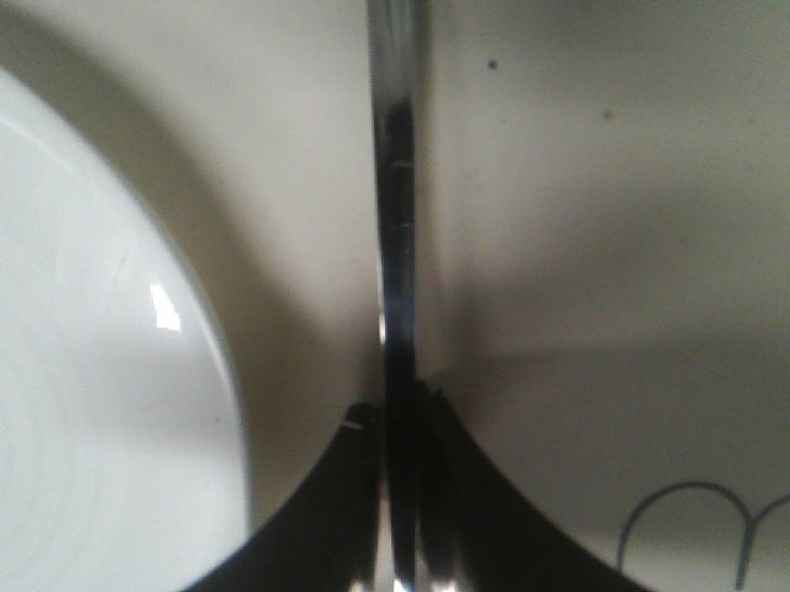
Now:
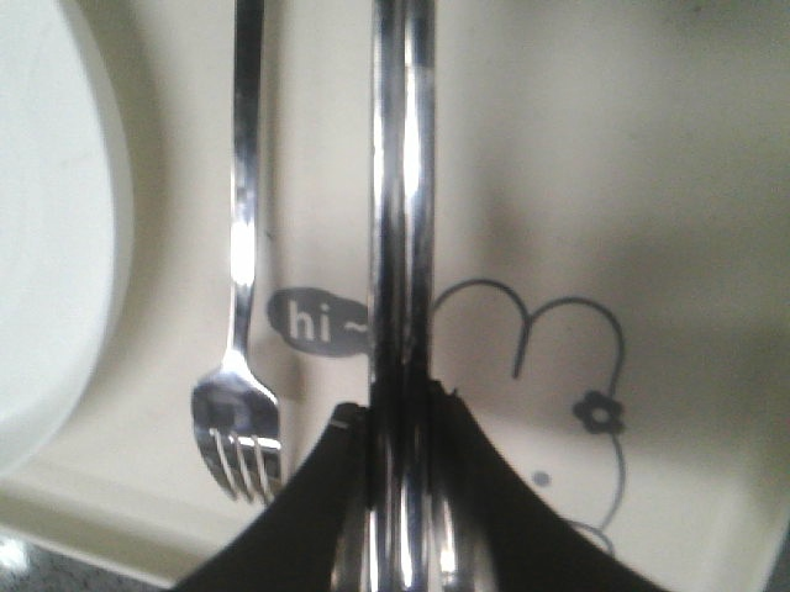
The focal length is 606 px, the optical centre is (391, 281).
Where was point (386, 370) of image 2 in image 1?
moved
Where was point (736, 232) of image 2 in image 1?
out of view
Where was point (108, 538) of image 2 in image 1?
out of view
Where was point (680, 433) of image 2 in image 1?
out of view
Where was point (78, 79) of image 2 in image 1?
[175, 308]
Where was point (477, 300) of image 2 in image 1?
[688, 505]
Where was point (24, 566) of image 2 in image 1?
out of view
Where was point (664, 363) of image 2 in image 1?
out of view
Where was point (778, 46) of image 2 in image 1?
out of view
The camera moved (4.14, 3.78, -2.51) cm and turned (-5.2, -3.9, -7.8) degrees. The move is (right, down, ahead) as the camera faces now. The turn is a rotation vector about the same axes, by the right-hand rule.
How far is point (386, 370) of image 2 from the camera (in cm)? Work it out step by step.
Match in image 1: it moved, so can't triangulate
Depth ≈ 10.9 cm
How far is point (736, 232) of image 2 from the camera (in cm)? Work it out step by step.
Match in image 1: out of view, so can't triangulate
Depth ≈ 13.3 cm
